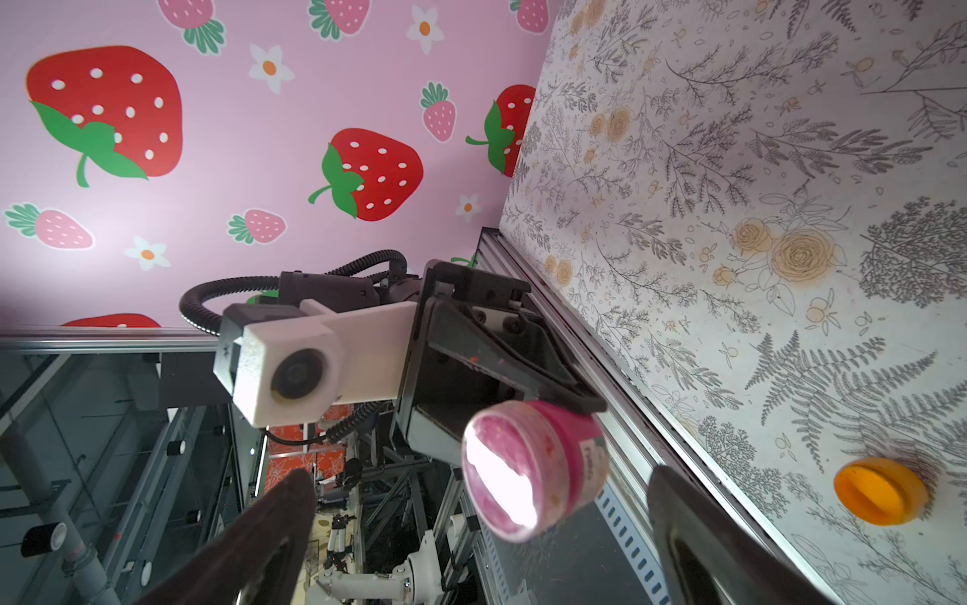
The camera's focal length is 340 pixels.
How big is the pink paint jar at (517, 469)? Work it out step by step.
True span ≈ 4.5 cm
Edges: (468, 492), (601, 431)
Apparent span = sqrt((601 - 468)^2 + (492 - 431)^2) = 146 px
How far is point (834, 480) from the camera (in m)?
0.224
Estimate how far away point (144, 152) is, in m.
0.541
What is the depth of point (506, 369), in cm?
12.6
